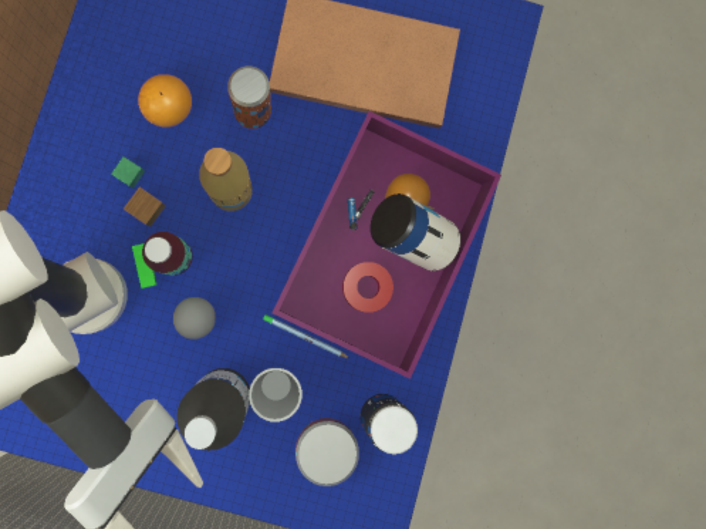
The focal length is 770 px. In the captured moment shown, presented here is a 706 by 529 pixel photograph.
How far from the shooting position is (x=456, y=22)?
3.677ft

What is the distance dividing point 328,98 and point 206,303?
0.333 m

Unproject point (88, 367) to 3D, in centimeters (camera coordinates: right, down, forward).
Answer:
(-36.1, 14.0, 105.0)

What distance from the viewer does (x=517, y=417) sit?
178.6cm

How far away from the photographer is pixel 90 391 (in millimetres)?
797

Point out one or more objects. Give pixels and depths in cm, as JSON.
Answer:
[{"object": "ball", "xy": [193, 317], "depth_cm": 101.0}, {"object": "can", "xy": [327, 452], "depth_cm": 104.0}, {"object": "bottle", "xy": [226, 179], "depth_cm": 89.6}]

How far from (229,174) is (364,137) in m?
0.280

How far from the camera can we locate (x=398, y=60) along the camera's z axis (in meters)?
1.087

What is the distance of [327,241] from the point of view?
1085 millimetres

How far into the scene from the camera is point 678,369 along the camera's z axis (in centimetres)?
182.7

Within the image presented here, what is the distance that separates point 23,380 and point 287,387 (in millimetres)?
402

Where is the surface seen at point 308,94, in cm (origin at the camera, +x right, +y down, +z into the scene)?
(-6.2, -24.0, 107.2)

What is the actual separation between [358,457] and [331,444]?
0.134ft

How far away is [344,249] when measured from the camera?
1087 mm

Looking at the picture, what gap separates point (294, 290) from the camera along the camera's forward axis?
107.7 centimetres
